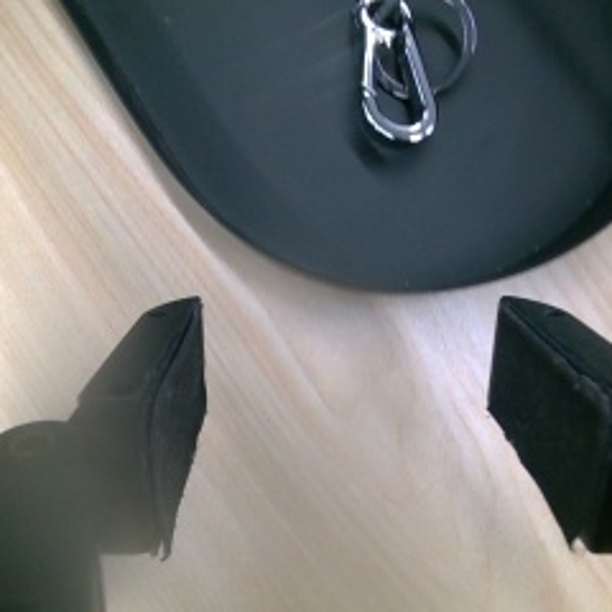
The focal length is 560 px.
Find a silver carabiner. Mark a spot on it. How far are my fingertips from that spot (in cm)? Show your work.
Where the fingertips would meet: pixel (343, 337), depth ≈ 11.2 cm
Silver carabiner: pixel (381, 36), depth ≈ 16.4 cm
Forward = object depth − fingertip depth = 16.4 − 11.2 = 5.2 cm
Right of the fingertips ≈ 1.5 cm
Down from the fingertips ≈ -8.6 cm
Straight-line distance = √(forward² + right² + down²) = √(5.2² + 1.5² + (-8.6)²) = 10.2 cm
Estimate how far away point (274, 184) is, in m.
0.166
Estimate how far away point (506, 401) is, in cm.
9.8
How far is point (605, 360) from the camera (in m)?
0.077
